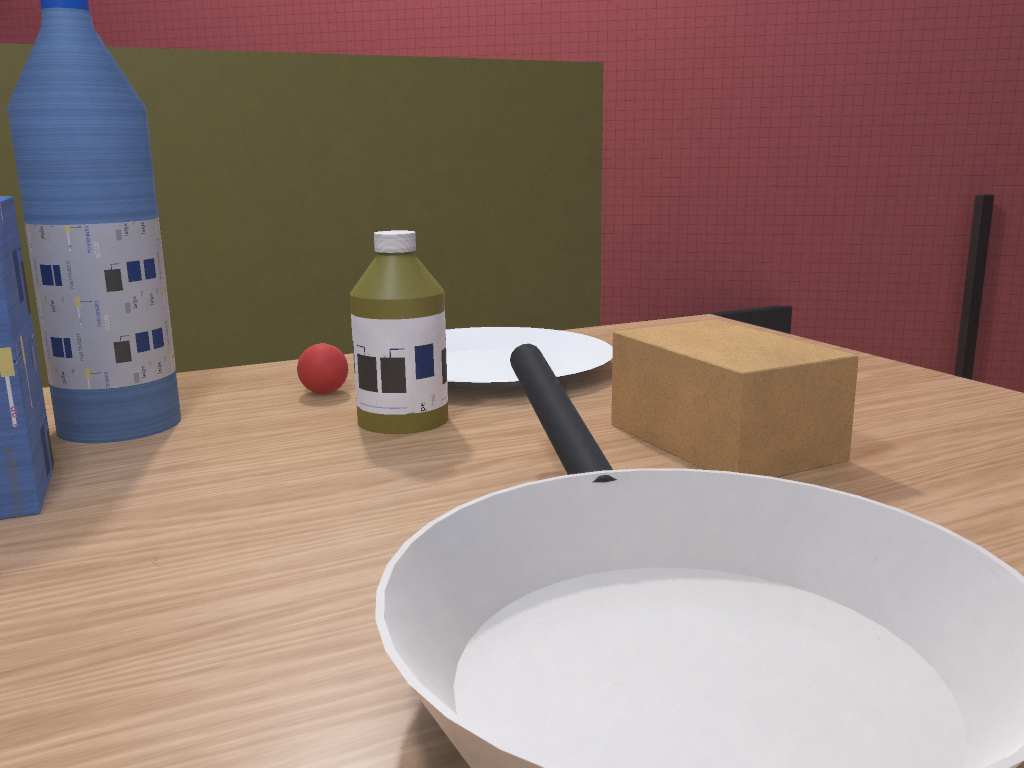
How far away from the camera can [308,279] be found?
1.154 meters

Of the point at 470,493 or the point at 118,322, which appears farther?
the point at 118,322

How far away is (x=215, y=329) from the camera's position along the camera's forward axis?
1.118 meters

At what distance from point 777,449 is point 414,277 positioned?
275mm

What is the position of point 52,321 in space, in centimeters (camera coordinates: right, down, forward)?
(-32.0, -4.4, 62.2)

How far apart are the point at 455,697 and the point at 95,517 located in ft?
0.932

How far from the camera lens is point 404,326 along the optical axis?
0.632m

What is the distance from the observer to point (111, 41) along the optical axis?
346.5 cm

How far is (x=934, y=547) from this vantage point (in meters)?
0.371

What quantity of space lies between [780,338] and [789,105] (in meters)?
2.701

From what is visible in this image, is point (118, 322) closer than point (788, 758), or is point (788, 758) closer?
point (788, 758)

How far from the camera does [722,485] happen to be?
1.437ft

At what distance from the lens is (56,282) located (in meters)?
0.612

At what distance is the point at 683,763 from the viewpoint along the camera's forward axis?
295mm

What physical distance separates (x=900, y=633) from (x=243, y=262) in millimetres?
931

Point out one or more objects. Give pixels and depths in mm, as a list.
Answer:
- box (734, 397): 535 mm
- bottle (93, 235): 606 mm

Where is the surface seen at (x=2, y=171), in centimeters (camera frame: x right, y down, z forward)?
(-56.0, -23.4, 98.1)

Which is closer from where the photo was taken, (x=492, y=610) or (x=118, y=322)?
(x=492, y=610)
